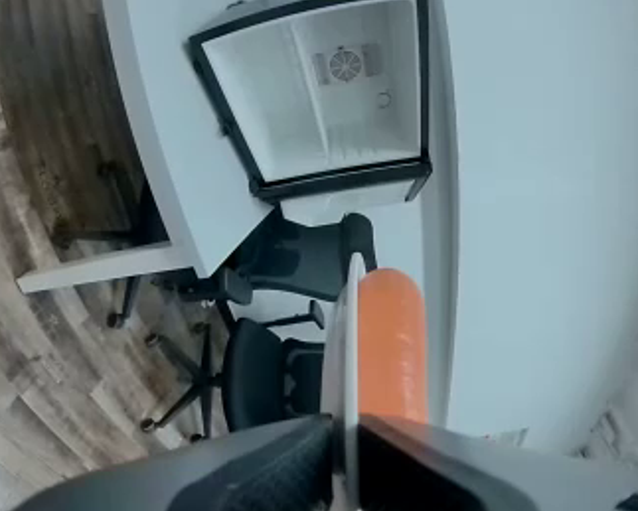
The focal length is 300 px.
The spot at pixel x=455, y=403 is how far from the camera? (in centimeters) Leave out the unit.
189.9
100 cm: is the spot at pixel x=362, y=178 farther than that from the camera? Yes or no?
No.
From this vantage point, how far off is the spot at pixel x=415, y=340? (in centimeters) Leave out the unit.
14.0
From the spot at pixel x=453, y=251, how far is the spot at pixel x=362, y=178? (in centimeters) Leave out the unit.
92.2
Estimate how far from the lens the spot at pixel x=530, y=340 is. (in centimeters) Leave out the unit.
155.7
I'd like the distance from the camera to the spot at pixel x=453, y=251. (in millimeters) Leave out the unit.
1435
